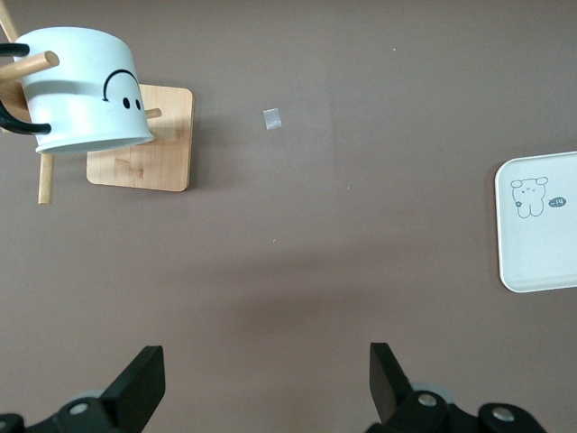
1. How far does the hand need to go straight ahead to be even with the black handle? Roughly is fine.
Approx. 0.09 m
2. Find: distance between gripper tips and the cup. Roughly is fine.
Approx. 0.24 m
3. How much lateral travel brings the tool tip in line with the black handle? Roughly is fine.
Left: 0.19 m
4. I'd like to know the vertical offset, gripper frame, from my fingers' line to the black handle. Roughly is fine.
Up: 0.12 m
